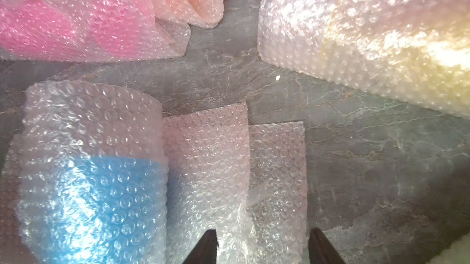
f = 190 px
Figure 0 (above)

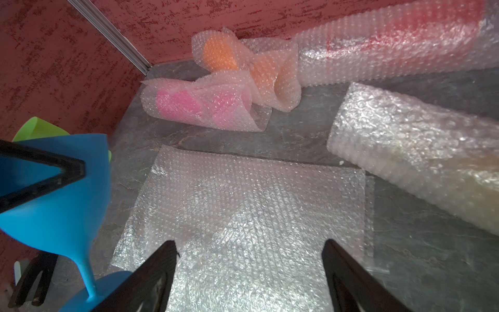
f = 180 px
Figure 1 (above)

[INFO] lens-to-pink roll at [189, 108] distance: 35.5 cm.
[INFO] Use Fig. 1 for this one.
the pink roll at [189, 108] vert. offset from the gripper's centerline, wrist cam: 0.5 cm up.
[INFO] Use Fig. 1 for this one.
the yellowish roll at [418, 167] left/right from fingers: 17.7 cm to the right.
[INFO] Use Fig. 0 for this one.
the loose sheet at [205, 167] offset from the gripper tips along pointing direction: 11.9 cm.
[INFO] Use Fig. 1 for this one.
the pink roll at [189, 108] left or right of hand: Left.
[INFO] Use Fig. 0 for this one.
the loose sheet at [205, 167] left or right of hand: Left.
